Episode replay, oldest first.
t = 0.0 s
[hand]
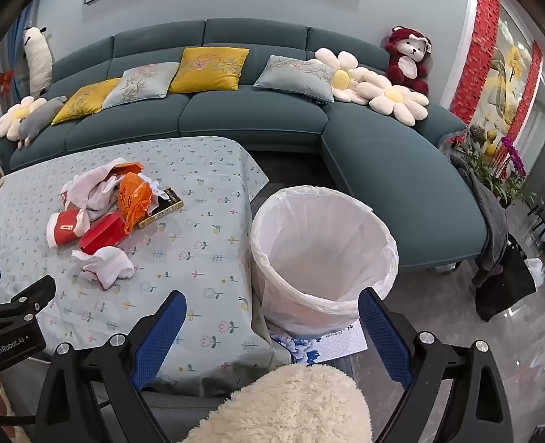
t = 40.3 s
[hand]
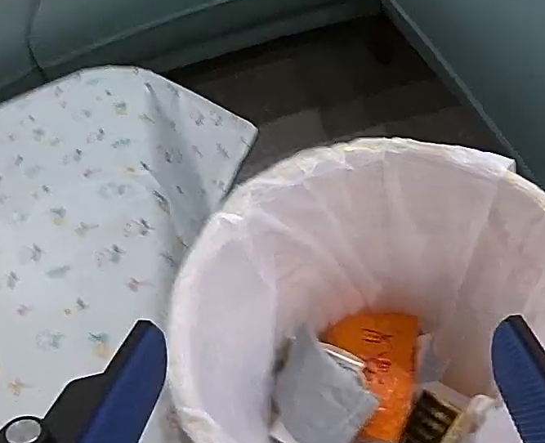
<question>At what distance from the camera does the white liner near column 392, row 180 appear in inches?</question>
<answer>About 13.8 inches from the camera.</answer>
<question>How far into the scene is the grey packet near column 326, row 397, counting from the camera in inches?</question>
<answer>Somewhere near 13.8 inches.</answer>
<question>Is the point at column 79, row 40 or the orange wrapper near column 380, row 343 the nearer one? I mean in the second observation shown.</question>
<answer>The orange wrapper near column 380, row 343 is in front.</answer>
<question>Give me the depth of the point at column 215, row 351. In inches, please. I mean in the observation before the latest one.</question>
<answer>Its depth is about 9.0 inches.</answer>
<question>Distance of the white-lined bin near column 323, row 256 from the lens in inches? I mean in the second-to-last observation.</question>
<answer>I'd estimate 20.2 inches.</answer>
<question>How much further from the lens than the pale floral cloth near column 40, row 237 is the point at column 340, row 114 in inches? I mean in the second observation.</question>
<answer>My estimate is 26.7 inches.</answer>
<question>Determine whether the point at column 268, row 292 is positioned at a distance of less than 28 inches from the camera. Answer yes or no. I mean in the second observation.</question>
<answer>yes</answer>
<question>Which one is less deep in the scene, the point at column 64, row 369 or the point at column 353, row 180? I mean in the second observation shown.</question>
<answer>The point at column 64, row 369 is in front.</answer>
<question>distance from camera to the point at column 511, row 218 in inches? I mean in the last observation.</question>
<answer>Roughly 12.1 inches from the viewpoint.</answer>
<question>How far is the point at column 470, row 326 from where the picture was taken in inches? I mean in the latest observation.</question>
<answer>About 15.7 inches.</answer>
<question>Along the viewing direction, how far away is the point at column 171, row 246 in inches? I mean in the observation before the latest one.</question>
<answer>It's roughly 12.8 inches from the lens.</answer>
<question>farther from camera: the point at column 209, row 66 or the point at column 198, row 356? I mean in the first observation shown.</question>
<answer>The point at column 209, row 66, I'd say.</answer>
